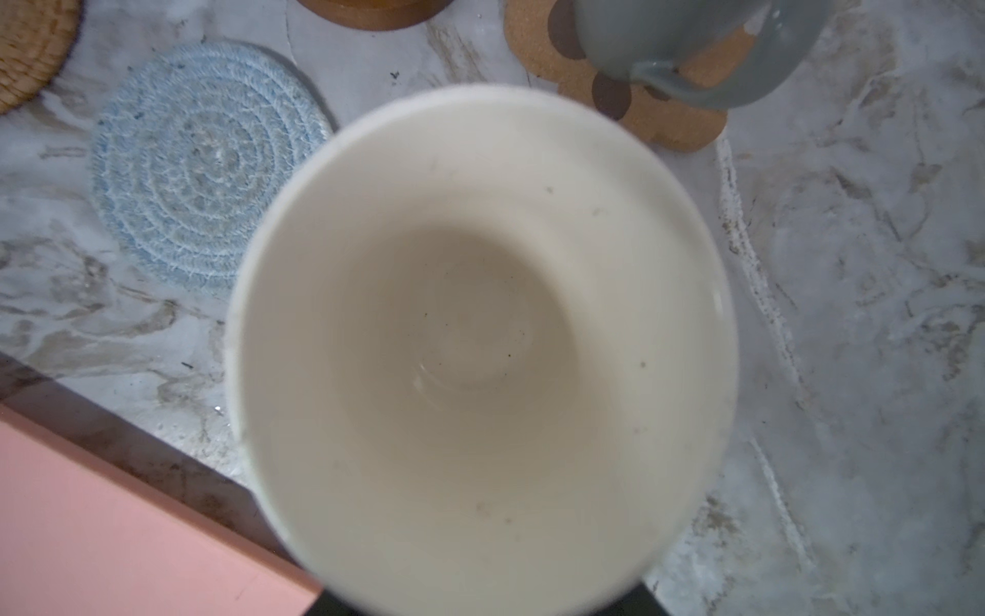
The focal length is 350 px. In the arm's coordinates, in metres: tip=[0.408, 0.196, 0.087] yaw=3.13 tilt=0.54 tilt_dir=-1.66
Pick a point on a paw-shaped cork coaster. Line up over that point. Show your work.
Paw-shaped cork coaster: pixel (666, 117)
Spot straight below the gripper: (481, 502)
Gap right in the image ≈ 0.093 m
Gap up in the image ≈ 0.140 m
Image right, in the arm's axes = (cos(yaw), sin(yaw)) = (cos(3.13), sin(3.13)) = (-1.000, 0.012)
Image up, in the arm's axes = (-sin(yaw), cos(yaw)) = (-0.012, -1.000)
Move = gap right × image right + gap up × image up = 0.093 × (-1.000, 0.012) + 0.140 × (-0.012, -1.000) = (-0.095, -0.139) m
Goal = tip + move = (0.408, 0.196) + (-0.095, -0.139) = (0.313, 0.057) m
Distance to move = √((-0.095)² + (-0.139)²) = 0.168 m
Lined up to begin with (within 0.02 m)? 0.168 ≥ 0.02, so no
